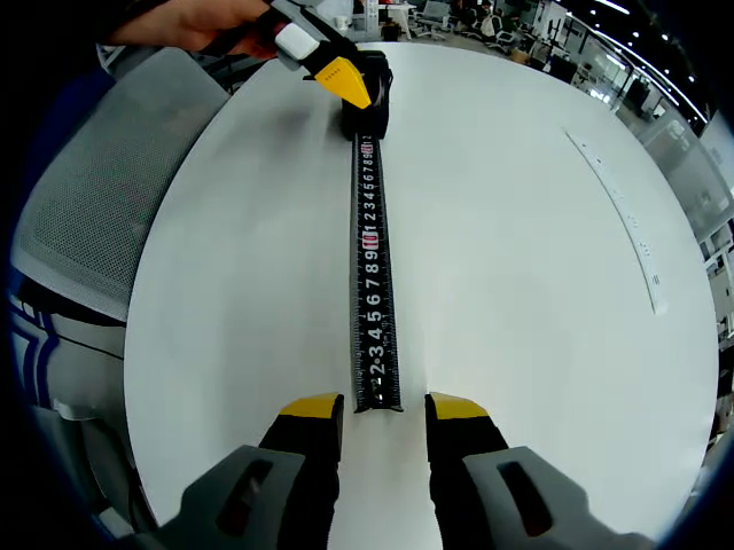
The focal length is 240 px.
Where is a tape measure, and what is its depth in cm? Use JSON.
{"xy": [373, 308], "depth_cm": 13.6}
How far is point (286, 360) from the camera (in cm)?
14.2
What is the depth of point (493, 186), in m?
0.19
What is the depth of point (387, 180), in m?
0.19
